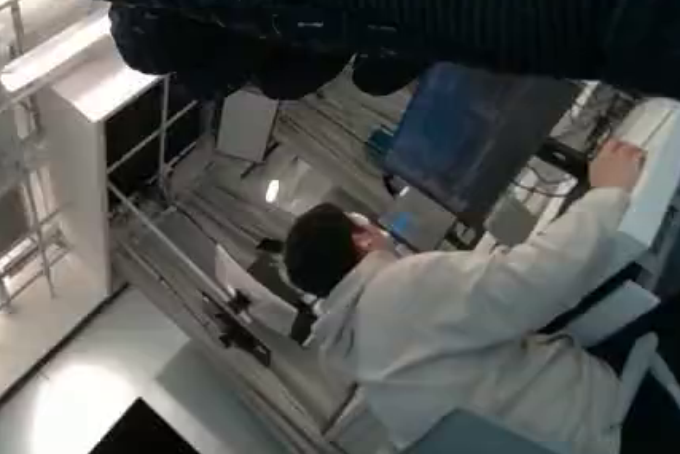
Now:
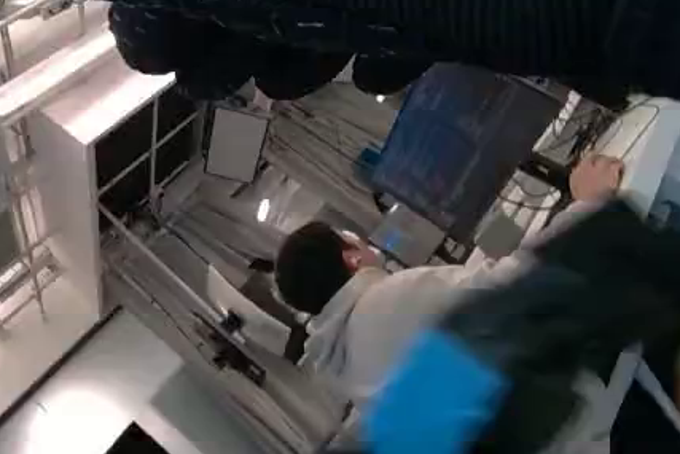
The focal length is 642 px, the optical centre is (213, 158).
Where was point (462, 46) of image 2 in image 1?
on the gripper
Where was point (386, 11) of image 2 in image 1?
on the gripper
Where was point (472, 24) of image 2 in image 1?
on the gripper
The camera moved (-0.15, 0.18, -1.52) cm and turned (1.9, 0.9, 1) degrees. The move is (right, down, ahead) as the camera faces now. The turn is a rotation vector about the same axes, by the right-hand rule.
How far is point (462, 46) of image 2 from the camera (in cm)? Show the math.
In image 1: it moves with the camera, so can't triangulate
Estimated depth: about 6.5 cm
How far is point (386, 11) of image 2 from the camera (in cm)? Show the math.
In image 1: it moves with the camera, so can't triangulate
Estimated depth: about 6.6 cm
